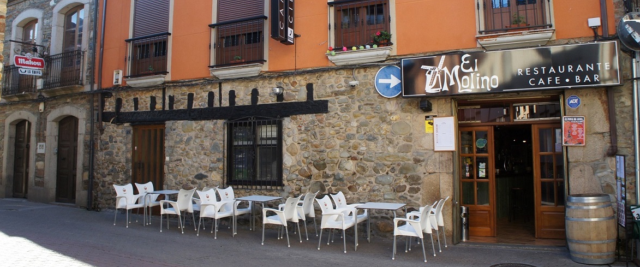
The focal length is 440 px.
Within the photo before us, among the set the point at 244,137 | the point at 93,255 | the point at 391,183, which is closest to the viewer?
the point at 93,255

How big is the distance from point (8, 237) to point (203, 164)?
3343 mm

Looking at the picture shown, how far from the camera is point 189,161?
8.92 m

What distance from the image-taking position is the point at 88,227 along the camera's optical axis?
807 centimetres

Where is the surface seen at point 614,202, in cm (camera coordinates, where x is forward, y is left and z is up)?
(588, -391, -92)

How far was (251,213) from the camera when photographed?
786cm

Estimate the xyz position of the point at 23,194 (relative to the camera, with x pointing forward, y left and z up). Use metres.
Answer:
(12.04, 8.09, -1.65)

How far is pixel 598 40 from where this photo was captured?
19.8ft

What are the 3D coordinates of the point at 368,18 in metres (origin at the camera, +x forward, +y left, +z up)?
(7.42, -0.80, 1.93)

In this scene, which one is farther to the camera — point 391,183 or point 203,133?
point 203,133

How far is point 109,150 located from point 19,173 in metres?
4.19

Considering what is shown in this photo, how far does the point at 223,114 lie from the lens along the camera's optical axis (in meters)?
8.58

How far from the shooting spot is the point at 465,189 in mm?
7209

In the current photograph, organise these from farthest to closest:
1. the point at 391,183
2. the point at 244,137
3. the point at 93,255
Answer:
1. the point at 244,137
2. the point at 391,183
3. the point at 93,255

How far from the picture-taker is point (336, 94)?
7.53 meters

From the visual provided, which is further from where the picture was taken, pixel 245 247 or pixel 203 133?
pixel 203 133

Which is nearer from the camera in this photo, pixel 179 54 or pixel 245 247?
pixel 245 247

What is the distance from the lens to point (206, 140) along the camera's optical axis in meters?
8.75

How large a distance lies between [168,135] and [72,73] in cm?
366

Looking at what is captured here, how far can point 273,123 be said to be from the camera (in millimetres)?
8176

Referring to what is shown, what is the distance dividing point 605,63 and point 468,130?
2.11 m

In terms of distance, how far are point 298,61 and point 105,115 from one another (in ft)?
17.0

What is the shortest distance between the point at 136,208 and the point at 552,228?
330 inches
